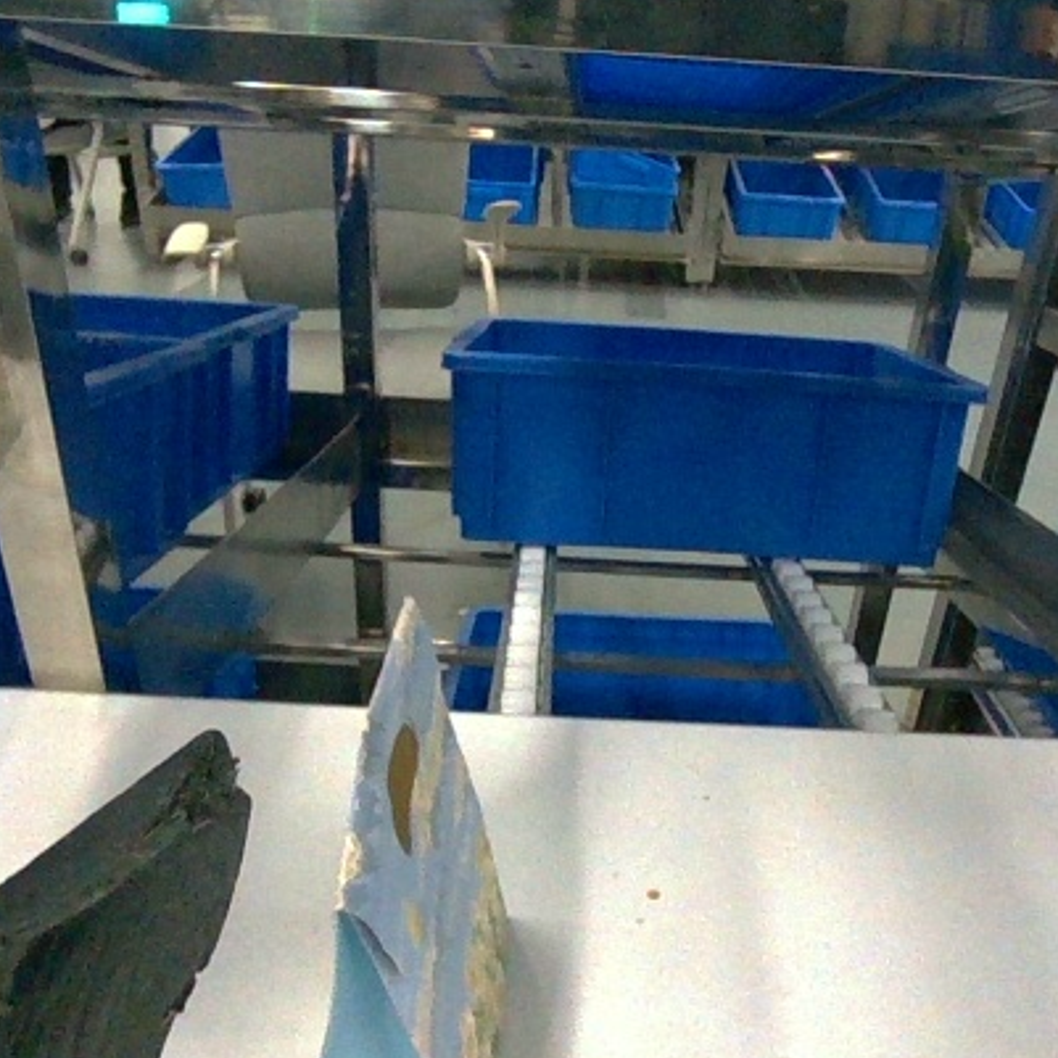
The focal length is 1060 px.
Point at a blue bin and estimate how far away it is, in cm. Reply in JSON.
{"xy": [629, 436], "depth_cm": 92.2}
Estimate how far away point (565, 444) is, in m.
0.92
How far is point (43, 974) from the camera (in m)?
0.07
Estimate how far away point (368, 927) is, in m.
0.24
